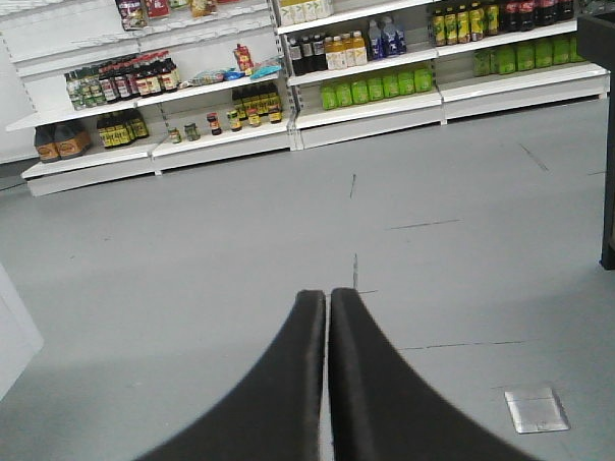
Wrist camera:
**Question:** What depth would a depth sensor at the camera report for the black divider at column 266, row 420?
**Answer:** 2.6 inches

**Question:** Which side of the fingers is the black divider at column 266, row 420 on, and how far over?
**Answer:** left 0.3 inches

